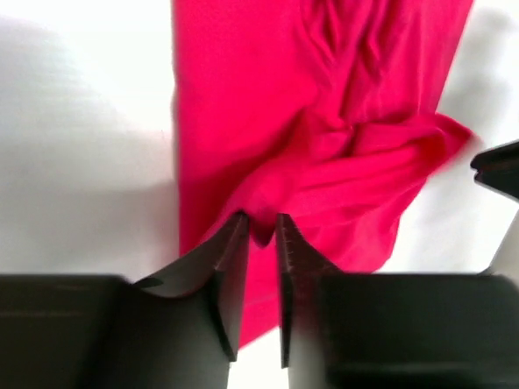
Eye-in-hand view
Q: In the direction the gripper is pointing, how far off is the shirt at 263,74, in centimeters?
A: Around 7.4 centimeters
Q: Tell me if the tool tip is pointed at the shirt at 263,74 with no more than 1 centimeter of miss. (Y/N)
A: N
